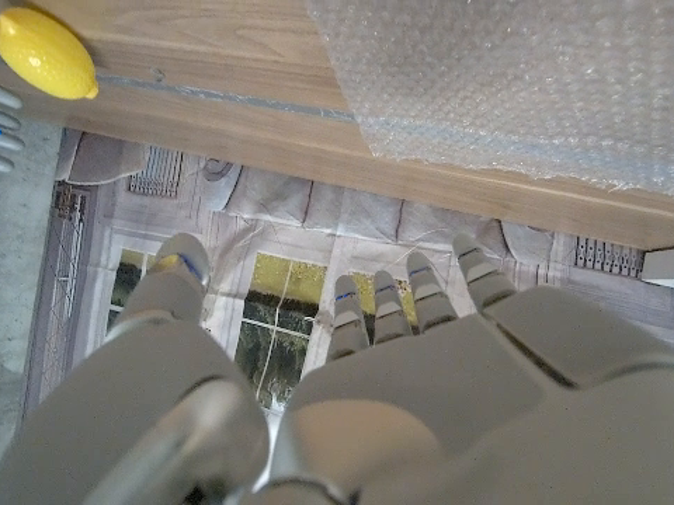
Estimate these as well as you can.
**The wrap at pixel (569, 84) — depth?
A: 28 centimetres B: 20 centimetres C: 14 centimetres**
B

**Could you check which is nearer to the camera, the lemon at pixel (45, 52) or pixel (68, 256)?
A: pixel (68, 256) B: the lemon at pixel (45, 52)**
B

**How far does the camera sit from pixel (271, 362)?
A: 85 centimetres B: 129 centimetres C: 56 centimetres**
C

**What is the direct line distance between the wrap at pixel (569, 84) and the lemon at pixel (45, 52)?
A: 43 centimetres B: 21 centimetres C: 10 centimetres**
A

